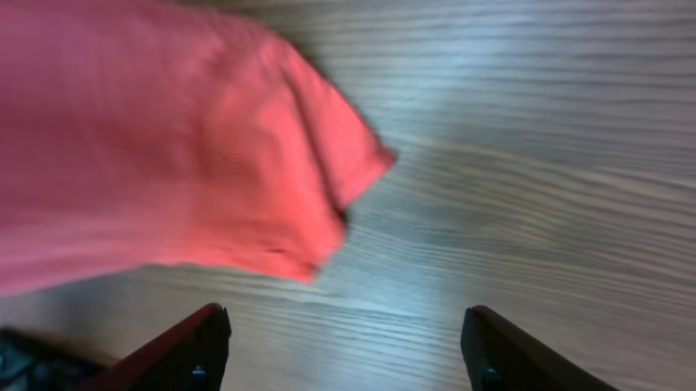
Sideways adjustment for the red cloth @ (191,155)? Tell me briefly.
Looks like 145 millimeters left.
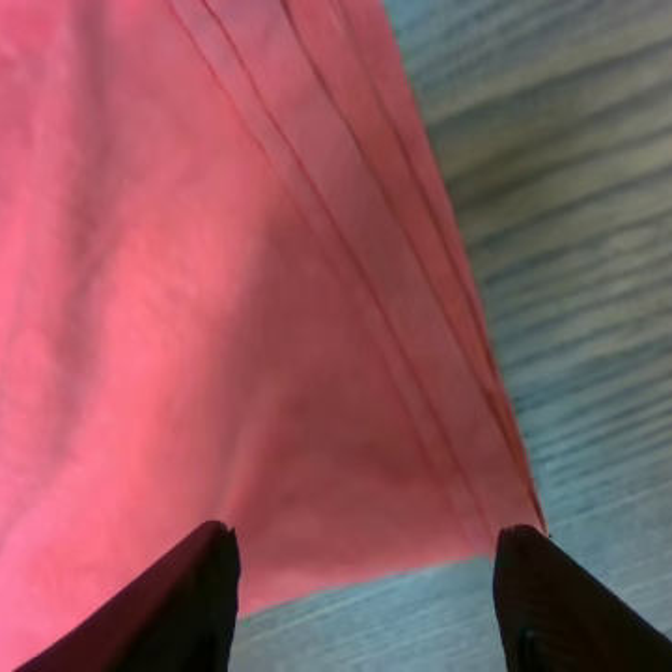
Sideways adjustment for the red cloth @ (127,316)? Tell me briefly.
Looks like 59 millimeters left.
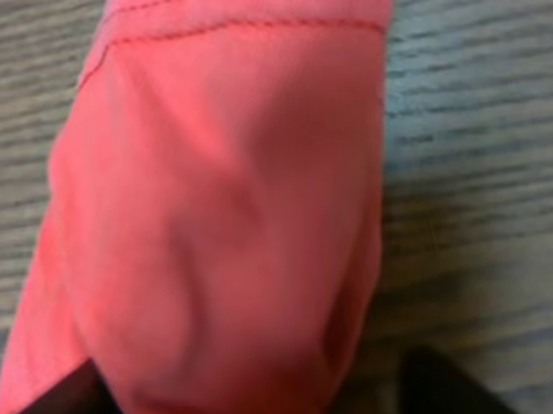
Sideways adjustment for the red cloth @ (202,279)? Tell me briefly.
Looks like 10 millimeters left.
